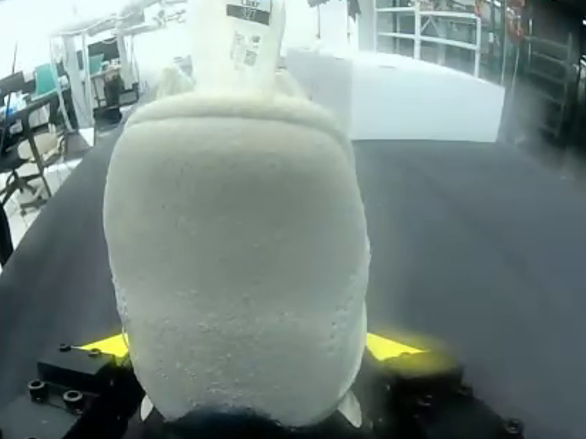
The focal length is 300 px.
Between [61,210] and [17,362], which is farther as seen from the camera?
[61,210]

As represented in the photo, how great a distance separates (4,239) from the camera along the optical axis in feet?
2.82

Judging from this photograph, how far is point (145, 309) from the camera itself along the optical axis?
6.0 cm

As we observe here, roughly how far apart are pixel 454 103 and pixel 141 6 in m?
1.51

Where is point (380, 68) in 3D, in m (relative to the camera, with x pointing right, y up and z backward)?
(0.111, 0.181, -0.322)

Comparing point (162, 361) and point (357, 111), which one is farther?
point (357, 111)

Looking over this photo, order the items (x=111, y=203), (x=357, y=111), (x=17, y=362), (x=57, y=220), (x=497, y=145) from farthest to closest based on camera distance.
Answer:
1. (x=497, y=145)
2. (x=357, y=111)
3. (x=57, y=220)
4. (x=17, y=362)
5. (x=111, y=203)

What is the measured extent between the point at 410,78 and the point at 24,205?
2469 millimetres

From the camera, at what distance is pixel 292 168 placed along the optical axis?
56 millimetres

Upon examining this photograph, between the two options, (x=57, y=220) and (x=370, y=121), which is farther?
(x=370, y=121)

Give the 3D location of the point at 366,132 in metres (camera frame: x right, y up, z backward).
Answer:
(0.096, 0.111, -0.369)

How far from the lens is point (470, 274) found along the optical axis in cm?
17.7

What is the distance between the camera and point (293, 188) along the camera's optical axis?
57mm

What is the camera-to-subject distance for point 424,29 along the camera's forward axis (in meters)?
3.23

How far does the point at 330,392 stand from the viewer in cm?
7.0

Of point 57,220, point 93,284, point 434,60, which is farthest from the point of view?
point 434,60

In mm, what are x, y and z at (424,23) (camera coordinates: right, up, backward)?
(1888, 2638, -3175)

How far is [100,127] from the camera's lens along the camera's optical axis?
197.6cm

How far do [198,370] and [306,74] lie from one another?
542mm

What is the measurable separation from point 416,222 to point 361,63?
0.687ft

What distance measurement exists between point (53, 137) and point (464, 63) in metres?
4.34

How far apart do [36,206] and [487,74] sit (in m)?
4.33

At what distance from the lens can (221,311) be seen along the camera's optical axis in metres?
0.06
